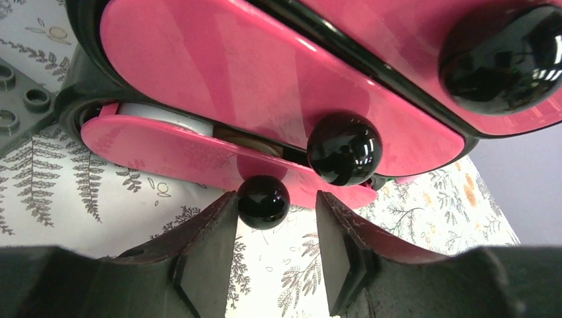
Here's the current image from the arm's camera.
the grey baseplate at [26, 99] horizontal side vs hand: left
